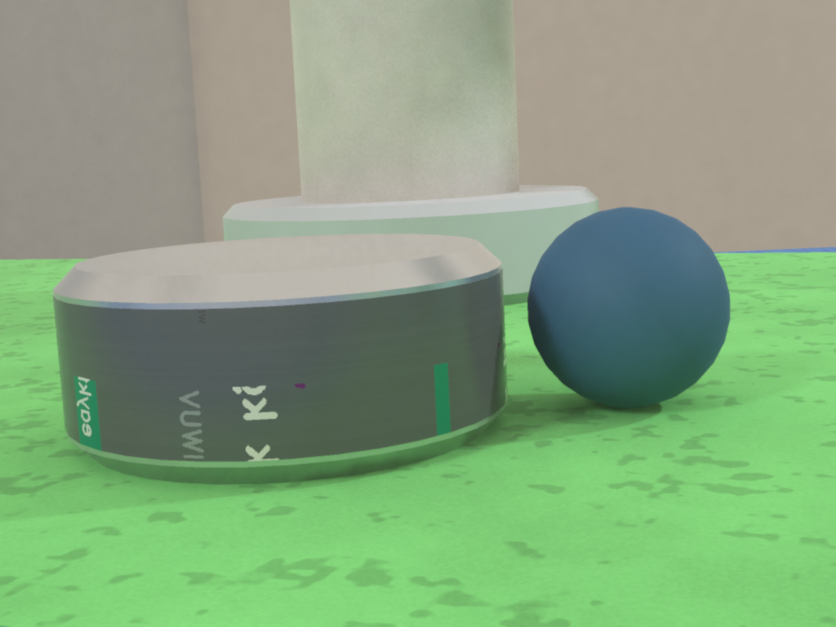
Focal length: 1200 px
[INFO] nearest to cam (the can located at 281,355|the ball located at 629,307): the can
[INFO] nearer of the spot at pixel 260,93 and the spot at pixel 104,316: the spot at pixel 104,316
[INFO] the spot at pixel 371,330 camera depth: 19.5 cm
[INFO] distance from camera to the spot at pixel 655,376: 22.5 cm
